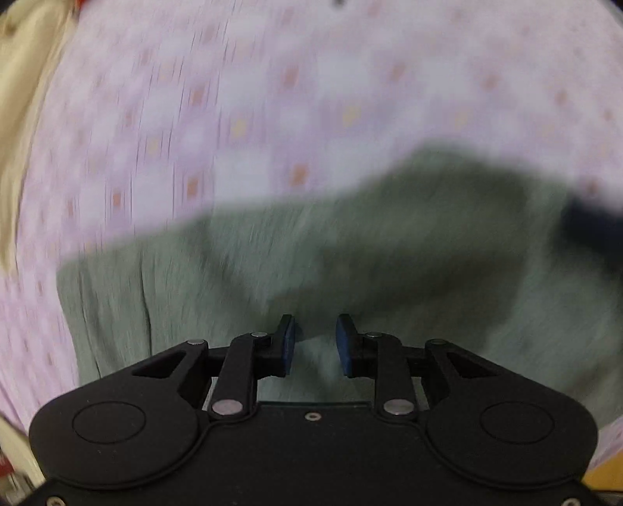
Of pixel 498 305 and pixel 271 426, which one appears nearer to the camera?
pixel 271 426

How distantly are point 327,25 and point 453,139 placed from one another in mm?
132

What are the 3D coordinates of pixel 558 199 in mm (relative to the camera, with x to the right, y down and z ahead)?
(154, -38, 135)

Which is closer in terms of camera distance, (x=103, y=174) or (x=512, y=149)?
(x=512, y=149)

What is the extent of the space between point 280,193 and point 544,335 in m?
0.18

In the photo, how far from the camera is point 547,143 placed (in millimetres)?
140

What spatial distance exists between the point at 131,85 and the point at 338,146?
0.697 ft

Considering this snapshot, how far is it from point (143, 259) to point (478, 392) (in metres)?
0.18

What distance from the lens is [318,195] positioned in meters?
0.15

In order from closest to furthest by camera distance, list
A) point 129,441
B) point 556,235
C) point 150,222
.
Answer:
point 129,441 < point 556,235 < point 150,222

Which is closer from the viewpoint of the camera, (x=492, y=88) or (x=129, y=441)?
(x=129, y=441)

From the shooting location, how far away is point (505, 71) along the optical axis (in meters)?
0.15

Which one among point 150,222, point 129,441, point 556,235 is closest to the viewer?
point 129,441

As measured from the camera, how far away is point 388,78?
0.527 feet

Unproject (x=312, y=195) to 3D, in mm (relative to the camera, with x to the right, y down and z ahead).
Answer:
(-2, -35, 155)

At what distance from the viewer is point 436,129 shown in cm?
15.4

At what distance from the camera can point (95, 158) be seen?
0.643 ft

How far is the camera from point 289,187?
163mm

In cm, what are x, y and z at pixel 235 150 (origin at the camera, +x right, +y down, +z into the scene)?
(-5.1, -7.0, 17.2)

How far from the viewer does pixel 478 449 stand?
0.04 metres

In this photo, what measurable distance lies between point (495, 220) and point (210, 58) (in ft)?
0.77

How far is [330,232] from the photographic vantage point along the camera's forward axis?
5.67 inches

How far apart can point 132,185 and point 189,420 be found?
194 millimetres
